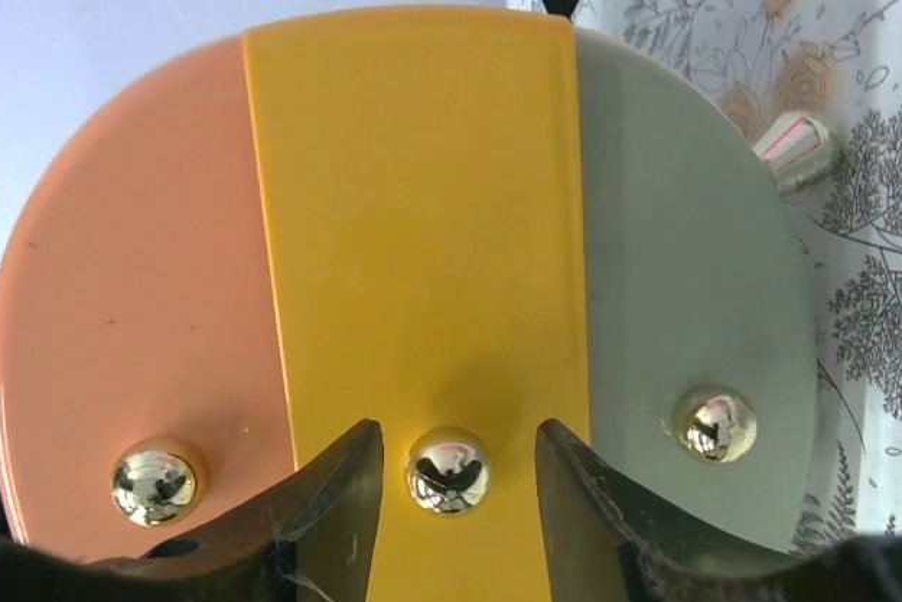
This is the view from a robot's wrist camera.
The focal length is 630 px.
<question>Hey, how wide's the small metal knob seen at (449, 465)?</question>
<answer>Roughly 0.020 meters</answer>
